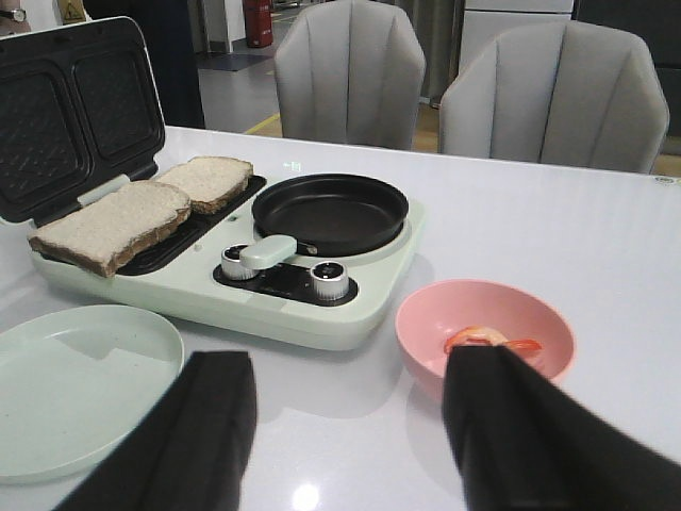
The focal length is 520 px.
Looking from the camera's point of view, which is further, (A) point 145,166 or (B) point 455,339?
(A) point 145,166

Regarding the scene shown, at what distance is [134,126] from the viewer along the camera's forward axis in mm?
655

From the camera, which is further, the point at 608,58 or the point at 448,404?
the point at 608,58

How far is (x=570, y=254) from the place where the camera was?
61.3 centimetres

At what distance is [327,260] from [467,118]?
34.99 inches

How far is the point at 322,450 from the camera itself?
1.236 feet

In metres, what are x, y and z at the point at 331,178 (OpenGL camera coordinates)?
(-0.007, 0.076, -0.616)

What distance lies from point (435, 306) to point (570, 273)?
0.710ft

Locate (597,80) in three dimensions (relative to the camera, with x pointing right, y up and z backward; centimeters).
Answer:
(58.2, 36.5, -118.4)

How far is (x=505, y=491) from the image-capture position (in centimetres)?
7.4

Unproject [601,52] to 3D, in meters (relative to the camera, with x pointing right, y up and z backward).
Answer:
(0.589, 0.425, -1.179)

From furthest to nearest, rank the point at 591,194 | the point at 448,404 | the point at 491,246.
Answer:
the point at 591,194 > the point at 491,246 > the point at 448,404

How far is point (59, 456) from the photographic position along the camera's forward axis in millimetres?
367

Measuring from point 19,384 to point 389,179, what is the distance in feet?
1.82

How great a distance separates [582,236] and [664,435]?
31.0cm

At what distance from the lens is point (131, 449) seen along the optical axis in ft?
0.25

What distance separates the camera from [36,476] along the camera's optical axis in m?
0.34

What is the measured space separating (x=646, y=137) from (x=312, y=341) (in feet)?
3.22

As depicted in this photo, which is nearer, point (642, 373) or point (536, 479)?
point (536, 479)

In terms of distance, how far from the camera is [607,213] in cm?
70.6

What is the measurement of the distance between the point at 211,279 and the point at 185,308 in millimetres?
33

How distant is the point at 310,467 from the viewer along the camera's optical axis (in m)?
0.36

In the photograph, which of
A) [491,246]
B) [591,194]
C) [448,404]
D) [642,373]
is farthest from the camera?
[591,194]
